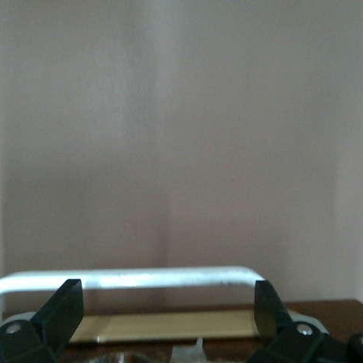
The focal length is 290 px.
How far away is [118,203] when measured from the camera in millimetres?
307

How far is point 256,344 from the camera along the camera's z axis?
167mm

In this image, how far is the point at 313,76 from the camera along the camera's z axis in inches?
12.21

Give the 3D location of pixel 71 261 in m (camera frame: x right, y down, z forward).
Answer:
(-0.115, 0.084, 0.307)

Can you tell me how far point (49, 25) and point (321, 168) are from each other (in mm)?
319

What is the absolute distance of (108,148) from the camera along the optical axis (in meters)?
0.304

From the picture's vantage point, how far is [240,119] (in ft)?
1.012

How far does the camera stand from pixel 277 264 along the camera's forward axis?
0.316 meters

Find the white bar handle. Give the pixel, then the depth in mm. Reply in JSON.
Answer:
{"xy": [124, 279], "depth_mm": 176}

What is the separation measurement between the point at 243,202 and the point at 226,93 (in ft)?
0.381

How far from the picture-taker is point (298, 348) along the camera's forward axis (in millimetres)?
91

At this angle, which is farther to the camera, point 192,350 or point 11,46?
point 11,46

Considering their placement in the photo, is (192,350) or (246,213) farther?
(246,213)

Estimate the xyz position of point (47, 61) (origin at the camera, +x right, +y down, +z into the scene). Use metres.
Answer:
(-0.135, -0.122, 0.299)

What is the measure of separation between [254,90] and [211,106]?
0.162 ft

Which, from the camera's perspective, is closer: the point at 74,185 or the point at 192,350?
the point at 192,350

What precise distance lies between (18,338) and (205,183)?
231 mm

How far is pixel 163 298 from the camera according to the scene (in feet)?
1.027
